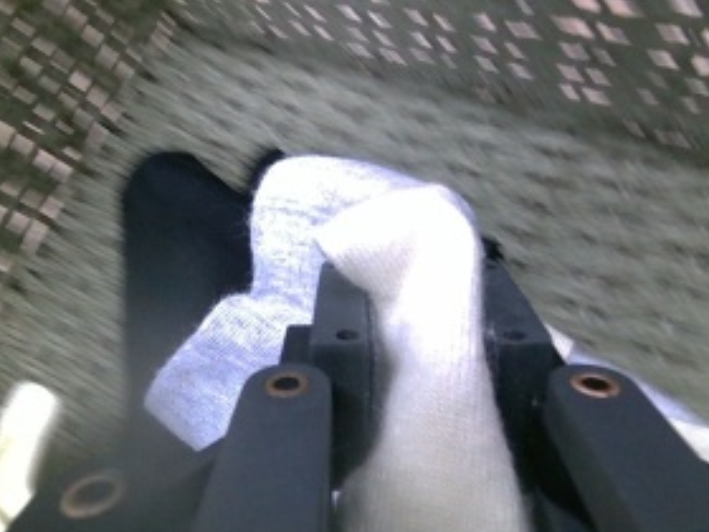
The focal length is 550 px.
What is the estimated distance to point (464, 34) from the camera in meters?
0.181

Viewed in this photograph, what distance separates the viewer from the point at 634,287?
168 millimetres

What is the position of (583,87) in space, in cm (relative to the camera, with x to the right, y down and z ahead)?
(7.5, -5.8, 17.7)

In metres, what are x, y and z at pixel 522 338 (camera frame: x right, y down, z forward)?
(0.025, 0.011, 0.081)

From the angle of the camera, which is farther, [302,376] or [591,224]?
[591,224]

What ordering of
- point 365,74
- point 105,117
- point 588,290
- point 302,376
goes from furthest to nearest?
point 105,117
point 365,74
point 588,290
point 302,376

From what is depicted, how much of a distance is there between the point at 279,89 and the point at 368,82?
0.038 metres

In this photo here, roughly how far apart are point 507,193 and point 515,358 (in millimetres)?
120

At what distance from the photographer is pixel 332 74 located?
0.223 meters

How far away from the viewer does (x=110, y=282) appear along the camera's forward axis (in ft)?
0.725

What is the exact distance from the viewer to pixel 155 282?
215 mm

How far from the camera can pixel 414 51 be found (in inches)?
7.99

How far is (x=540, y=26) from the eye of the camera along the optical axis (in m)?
0.162

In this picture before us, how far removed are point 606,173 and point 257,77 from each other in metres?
0.144

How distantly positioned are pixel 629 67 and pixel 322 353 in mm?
139

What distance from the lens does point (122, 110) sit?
247 millimetres

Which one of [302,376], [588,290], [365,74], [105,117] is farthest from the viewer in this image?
[105,117]

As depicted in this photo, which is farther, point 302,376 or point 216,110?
point 216,110

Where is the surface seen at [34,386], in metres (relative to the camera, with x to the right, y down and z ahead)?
(-0.125, 0.047, 0.215)

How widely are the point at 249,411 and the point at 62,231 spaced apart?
20.5 centimetres

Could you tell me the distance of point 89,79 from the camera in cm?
22.8

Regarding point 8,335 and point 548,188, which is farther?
point 8,335

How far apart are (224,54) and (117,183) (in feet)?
0.240
